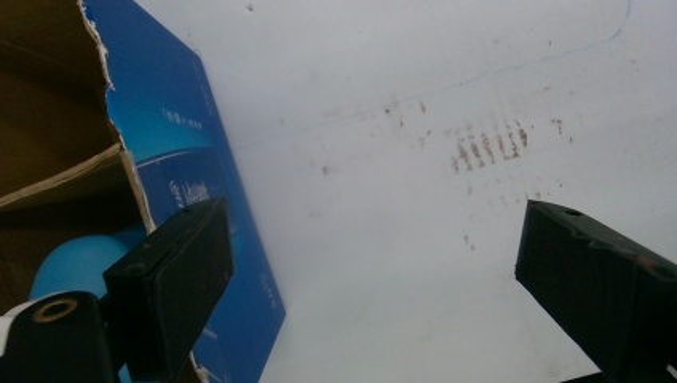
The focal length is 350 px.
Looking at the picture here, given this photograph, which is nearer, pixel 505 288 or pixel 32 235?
pixel 32 235

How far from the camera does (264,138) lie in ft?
1.02

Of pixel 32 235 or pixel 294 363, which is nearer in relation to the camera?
pixel 32 235

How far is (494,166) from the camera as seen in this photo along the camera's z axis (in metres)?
0.31

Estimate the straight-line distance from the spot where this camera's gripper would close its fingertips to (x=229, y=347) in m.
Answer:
0.13

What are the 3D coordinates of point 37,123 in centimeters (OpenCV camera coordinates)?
(-20.3, -4.6, 23.1)

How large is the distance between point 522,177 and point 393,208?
0.397 ft

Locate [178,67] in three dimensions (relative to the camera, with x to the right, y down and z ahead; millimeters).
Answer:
(-112, -86, 239)

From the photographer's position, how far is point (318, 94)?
1.010 feet

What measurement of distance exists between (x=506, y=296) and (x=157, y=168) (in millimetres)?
311

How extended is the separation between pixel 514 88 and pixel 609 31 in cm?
9.6

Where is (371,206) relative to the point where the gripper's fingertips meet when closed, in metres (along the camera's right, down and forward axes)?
(0.020, 0.006, 0.203)

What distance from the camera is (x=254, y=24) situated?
302 mm

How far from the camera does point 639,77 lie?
30.7 centimetres

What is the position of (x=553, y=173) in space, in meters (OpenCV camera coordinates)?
(0.195, -0.017, 0.314)

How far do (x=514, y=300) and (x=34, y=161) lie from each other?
1.299 ft

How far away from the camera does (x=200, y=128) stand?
249 mm

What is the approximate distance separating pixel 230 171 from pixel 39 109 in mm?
134

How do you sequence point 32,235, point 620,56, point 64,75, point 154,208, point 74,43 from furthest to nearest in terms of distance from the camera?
point 620,56
point 64,75
point 74,43
point 32,235
point 154,208

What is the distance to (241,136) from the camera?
12.22 inches

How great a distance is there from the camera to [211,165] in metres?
0.25

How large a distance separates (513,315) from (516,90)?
209 mm

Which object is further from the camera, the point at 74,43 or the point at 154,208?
the point at 74,43

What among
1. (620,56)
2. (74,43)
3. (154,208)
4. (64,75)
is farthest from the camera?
(620,56)

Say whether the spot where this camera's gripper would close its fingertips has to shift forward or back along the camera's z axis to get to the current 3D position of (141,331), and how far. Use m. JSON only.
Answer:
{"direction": "back", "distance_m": 0.050}

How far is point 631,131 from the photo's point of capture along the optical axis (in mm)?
311

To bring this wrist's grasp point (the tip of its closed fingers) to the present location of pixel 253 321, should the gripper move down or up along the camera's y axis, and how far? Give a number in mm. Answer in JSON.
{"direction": "down", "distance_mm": 82}
